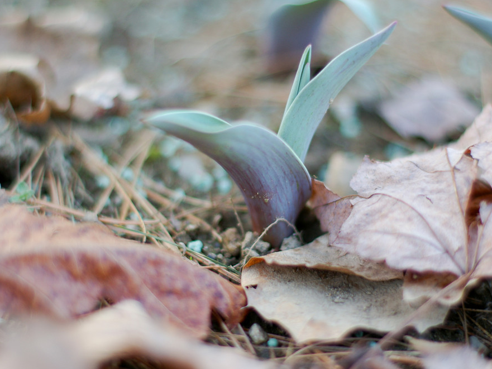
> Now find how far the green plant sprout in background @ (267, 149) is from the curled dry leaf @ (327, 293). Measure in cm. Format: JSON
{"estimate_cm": 5.4}
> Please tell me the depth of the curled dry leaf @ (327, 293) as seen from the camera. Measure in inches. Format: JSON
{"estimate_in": 7.0}
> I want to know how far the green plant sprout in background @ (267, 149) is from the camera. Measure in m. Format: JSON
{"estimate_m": 0.177}
